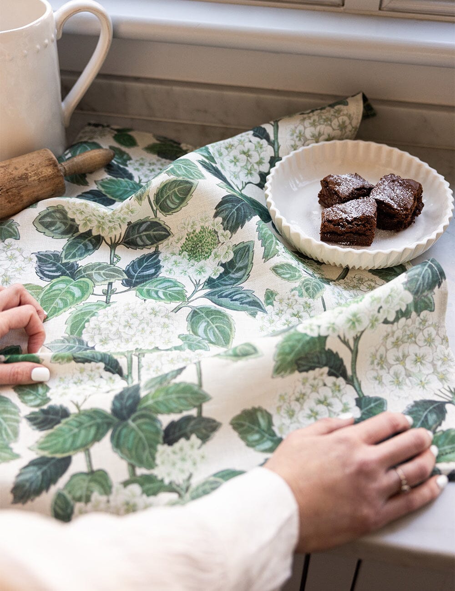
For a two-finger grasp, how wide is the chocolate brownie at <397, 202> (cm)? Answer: About 5.4 cm.
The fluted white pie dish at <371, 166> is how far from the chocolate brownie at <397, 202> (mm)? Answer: Close to 118 mm.
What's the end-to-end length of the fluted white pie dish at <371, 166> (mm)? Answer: Roughly 200 mm at its longest.
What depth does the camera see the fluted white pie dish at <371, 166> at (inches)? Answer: It's roughly 38.7 in from the lens.
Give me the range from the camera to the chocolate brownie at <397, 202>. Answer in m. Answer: 0.877 m or so.
